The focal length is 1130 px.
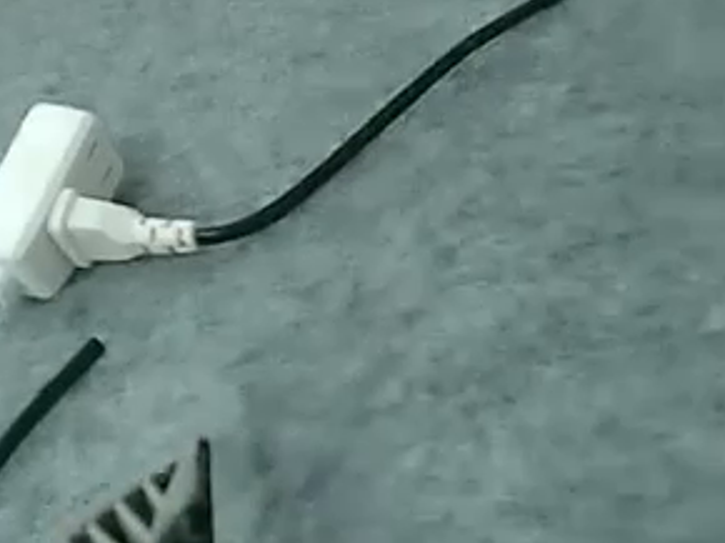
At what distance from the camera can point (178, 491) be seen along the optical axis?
11.3 centimetres

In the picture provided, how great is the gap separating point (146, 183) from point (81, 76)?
2.62 inches

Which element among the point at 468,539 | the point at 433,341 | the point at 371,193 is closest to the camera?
the point at 468,539

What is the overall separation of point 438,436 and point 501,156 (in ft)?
0.263

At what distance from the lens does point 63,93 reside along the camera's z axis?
1.185 feet

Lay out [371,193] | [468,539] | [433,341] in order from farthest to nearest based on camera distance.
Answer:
[371,193], [433,341], [468,539]

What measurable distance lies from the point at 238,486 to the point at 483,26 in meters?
0.149

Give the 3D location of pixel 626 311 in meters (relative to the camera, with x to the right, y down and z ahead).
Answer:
(0.056, 0.009, 0.243)

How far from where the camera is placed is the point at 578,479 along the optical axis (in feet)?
0.729

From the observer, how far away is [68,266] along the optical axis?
29.9cm

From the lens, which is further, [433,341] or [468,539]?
[433,341]

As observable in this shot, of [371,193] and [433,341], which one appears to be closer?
[433,341]

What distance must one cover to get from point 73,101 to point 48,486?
0.144 metres

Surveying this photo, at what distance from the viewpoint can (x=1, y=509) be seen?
261mm

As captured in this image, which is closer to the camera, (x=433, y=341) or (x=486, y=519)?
(x=486, y=519)

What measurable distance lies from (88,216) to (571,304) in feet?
0.408

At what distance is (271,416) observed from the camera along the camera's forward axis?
0.254 meters

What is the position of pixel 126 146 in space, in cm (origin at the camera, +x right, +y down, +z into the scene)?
(-7.0, -3.7, 33.3)

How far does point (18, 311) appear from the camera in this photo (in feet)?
0.990

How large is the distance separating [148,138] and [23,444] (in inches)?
4.08

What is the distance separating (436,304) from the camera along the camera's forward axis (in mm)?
260

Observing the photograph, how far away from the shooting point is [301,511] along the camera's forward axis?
0.236m

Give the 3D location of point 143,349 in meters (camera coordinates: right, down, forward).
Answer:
(-0.054, 0.019, 0.279)
